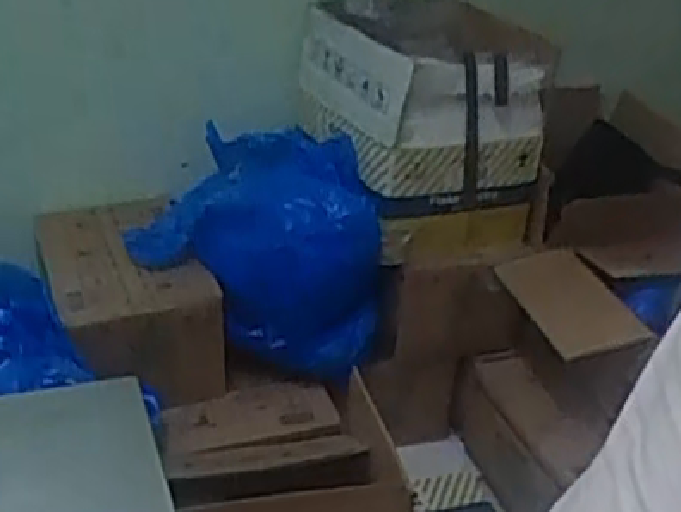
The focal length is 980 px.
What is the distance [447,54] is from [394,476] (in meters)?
0.71

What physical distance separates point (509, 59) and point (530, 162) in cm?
18.0

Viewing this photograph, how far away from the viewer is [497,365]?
6.107 feet

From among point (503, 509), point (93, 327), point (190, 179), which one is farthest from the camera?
point (190, 179)

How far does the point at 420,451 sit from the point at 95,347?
0.73 metres

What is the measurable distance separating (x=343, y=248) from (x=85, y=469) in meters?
0.97

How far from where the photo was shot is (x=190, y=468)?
1.47 metres

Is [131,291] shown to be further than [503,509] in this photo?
No

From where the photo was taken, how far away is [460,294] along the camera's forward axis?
1777 mm

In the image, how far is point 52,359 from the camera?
1463 mm

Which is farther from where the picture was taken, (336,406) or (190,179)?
(190,179)

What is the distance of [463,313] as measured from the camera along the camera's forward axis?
5.902 feet

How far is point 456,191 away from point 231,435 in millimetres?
556

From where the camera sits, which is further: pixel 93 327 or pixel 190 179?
pixel 190 179

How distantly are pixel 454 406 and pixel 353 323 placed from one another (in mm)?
345

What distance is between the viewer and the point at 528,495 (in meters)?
1.82

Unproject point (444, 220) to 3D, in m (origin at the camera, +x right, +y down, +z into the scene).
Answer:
(0.177, -0.060, 1.686)

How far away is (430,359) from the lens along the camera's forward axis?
1.80 meters

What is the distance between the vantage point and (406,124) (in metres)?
1.58

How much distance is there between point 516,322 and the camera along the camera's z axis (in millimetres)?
1845

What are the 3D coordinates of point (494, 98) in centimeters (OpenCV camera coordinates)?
(25.3, -25.9, 164.4)

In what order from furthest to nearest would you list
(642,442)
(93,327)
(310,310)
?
1. (310,310)
2. (93,327)
3. (642,442)

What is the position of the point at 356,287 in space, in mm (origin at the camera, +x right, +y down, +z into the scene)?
(27, 54, 1661)
